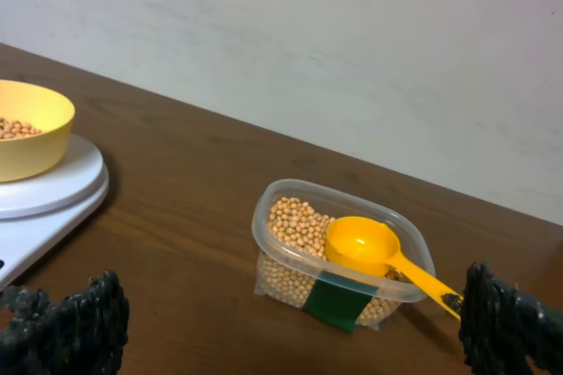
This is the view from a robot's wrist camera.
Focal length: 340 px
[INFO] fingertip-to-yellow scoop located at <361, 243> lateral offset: 0.066 m right.
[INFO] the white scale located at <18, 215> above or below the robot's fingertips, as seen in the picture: Above.
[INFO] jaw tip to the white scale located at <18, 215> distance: 0.271 m.
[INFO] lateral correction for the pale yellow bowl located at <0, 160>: Left.
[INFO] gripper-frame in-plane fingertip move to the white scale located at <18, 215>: 0.213 m left; 0.059 m down.
